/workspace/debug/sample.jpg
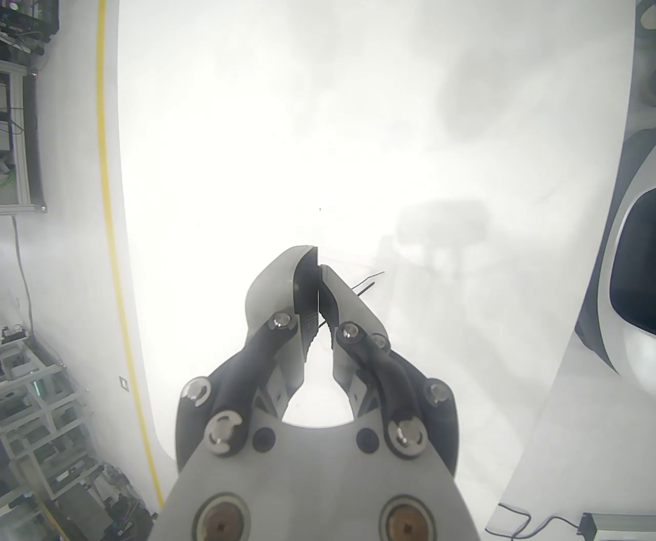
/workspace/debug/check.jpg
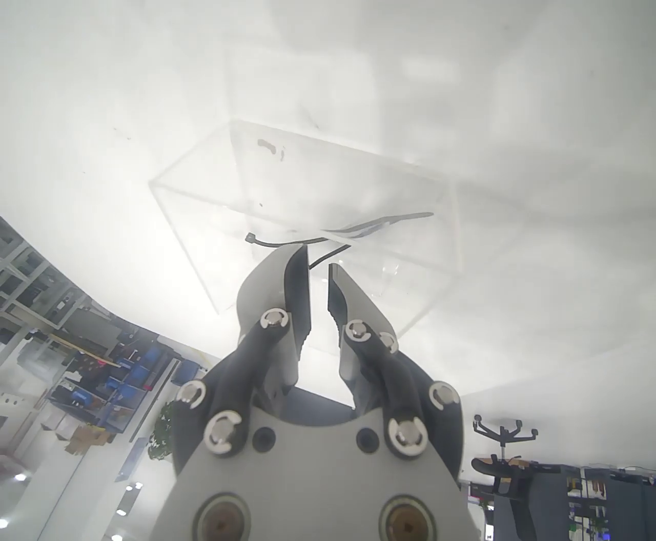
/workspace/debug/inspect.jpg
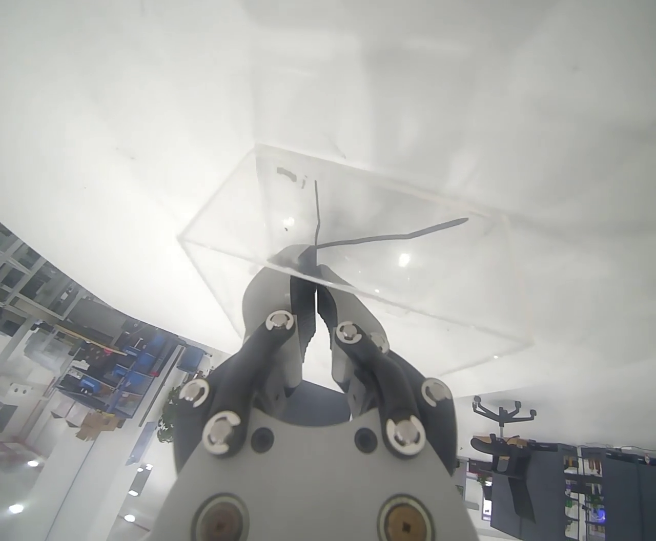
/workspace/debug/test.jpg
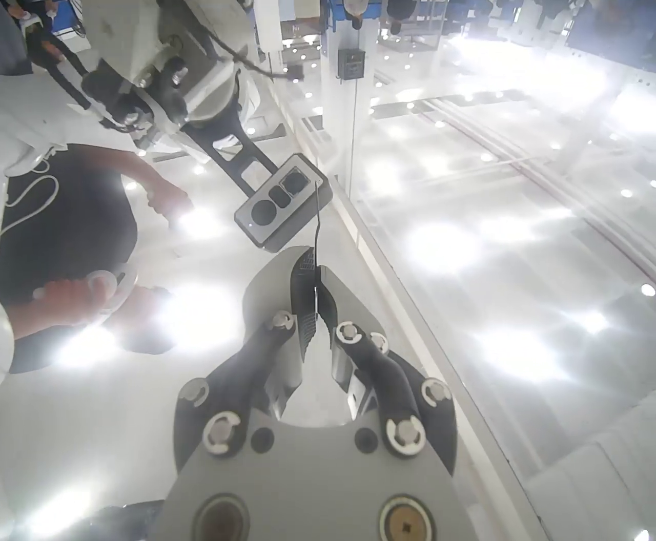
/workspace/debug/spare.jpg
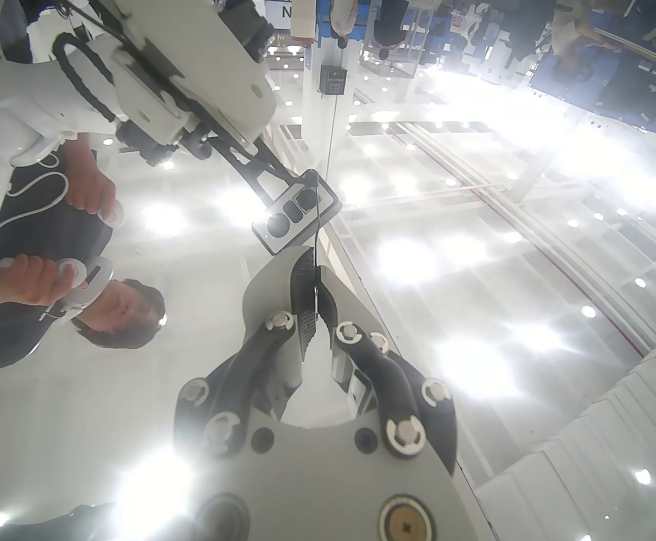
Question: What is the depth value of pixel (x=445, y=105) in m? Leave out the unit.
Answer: 6.627

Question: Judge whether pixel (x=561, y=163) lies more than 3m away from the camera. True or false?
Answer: true

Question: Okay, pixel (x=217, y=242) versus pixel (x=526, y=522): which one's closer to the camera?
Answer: pixel (x=526, y=522)

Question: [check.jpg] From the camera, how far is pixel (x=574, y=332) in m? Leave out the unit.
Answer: 0.124

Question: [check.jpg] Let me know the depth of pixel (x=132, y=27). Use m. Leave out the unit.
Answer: 0.076

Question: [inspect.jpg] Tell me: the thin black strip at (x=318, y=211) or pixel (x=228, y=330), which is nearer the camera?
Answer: thin black strip at (x=318, y=211)

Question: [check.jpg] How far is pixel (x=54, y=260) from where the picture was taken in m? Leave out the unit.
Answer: 0.329

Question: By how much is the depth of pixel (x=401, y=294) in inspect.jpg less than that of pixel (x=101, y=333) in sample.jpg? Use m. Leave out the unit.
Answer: 1.899

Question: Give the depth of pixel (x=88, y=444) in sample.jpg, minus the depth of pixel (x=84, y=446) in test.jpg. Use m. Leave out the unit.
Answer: 0.587

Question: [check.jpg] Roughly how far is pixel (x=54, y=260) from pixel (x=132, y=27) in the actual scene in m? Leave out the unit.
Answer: 0.411

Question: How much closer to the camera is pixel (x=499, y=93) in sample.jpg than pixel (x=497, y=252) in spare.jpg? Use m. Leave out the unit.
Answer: 4.583

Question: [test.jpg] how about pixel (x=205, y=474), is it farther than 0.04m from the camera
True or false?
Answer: true

